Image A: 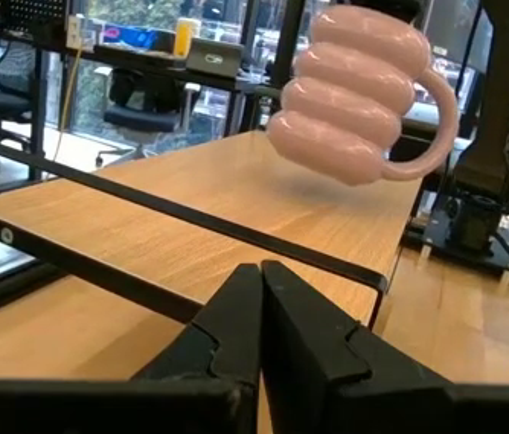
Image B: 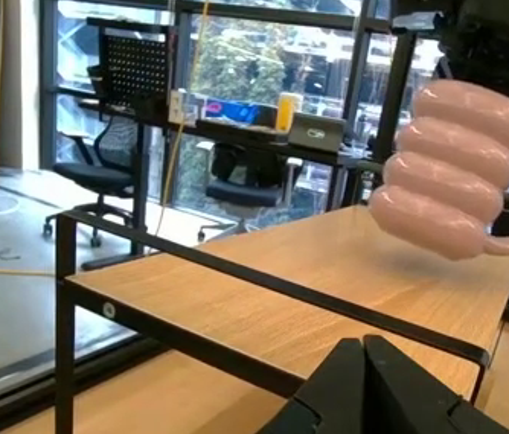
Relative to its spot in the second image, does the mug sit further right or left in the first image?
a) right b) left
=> b
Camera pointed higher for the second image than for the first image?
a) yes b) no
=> a
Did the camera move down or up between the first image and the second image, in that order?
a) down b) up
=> b
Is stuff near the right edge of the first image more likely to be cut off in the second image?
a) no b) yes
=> b
